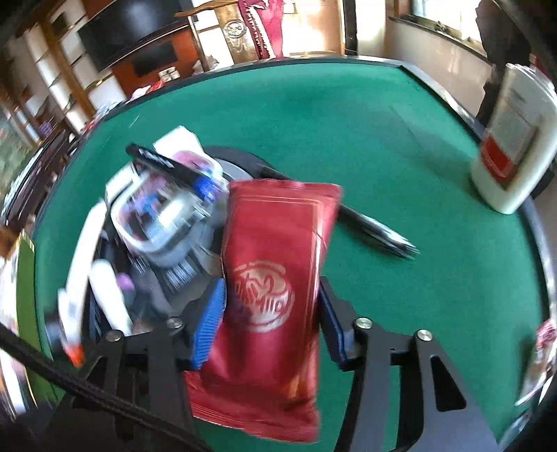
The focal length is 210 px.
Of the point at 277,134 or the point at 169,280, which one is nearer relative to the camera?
the point at 169,280

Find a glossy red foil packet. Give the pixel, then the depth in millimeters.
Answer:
(274, 278), 107 millimeters

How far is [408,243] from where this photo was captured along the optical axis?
0.136 m

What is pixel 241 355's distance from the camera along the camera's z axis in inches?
3.87

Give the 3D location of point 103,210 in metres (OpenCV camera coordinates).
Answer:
(-0.161, -0.018, 0.166)

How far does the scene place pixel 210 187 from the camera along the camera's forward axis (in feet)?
0.463

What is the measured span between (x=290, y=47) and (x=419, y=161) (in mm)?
1875

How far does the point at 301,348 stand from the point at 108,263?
169 mm

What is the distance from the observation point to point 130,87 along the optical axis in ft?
5.268

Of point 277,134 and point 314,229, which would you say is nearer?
point 314,229

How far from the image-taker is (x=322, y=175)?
18.4 cm

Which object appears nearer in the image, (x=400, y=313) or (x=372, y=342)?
(x=372, y=342)

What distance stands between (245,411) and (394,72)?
558 mm

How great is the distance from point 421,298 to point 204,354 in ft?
0.455

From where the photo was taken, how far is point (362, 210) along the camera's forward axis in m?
0.159

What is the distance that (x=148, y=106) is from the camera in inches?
15.28

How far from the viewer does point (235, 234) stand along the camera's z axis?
0.119 metres

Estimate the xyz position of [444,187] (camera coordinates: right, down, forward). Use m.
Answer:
(0.172, -0.041, 0.154)
